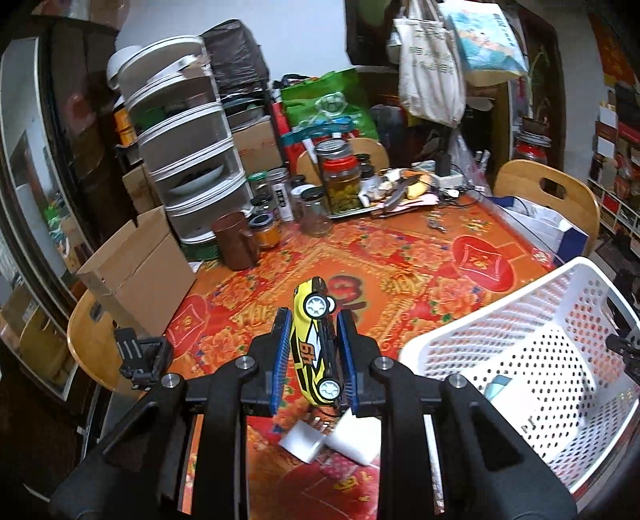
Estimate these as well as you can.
The straight-line distance between the tabletop at (404,256) and the brown mug at (235,245) is 360mm.
The cardboard box at (138,272) appears at a camera distance of 388mm.
Relative to the camera, the tabletop at (404,256) sits at a depth of 470mm.
In this image, the depth of the brown mug at (235,245) is roughly 522mm.
From where the picture was taken, the spot at (205,263) is about 620mm away.
